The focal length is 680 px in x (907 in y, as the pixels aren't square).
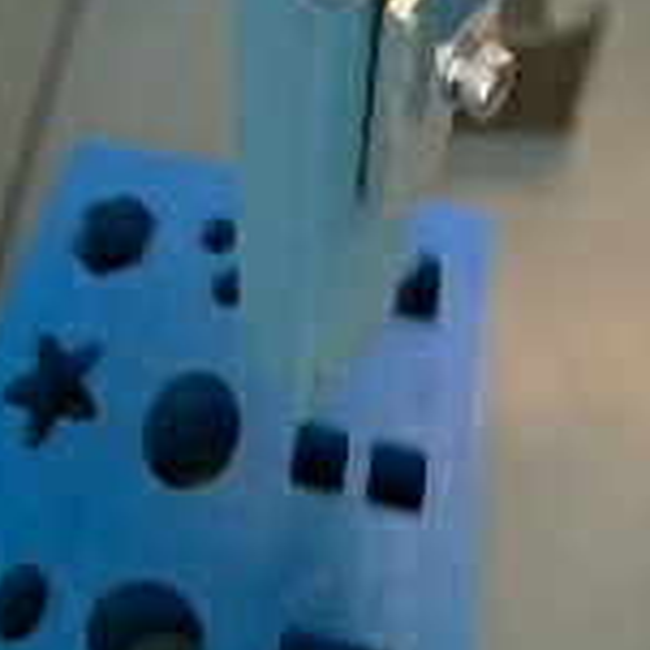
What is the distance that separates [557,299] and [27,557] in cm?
28.7

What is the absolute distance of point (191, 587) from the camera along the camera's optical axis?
0.263 metres

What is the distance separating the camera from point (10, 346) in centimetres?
31.0

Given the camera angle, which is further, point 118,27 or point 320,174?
point 118,27

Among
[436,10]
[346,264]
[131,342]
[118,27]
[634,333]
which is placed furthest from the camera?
[118,27]

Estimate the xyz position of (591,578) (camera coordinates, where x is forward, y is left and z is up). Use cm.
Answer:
(31.6, -12.1, -8.6)

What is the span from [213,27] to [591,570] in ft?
1.219

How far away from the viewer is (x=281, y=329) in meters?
0.175

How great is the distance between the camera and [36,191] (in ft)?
1.387

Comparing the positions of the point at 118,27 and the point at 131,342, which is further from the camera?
the point at 118,27

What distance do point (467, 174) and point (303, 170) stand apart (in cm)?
31.0

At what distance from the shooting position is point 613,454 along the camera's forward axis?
34.4cm

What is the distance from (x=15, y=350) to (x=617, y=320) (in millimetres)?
314

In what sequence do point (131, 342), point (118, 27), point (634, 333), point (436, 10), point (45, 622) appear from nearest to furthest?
point (436, 10) < point (45, 622) < point (131, 342) < point (634, 333) < point (118, 27)

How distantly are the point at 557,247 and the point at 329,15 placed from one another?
1.054 feet

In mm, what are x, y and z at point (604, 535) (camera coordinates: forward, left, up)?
(325, -131, -74)

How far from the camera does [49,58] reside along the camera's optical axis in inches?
18.89

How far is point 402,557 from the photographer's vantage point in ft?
0.885

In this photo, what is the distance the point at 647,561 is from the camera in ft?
1.049

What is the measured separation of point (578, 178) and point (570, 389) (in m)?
0.120

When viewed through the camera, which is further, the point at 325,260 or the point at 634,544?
the point at 634,544

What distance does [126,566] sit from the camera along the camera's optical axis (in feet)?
0.873

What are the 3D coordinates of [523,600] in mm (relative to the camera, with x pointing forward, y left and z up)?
(312, -89, -92)
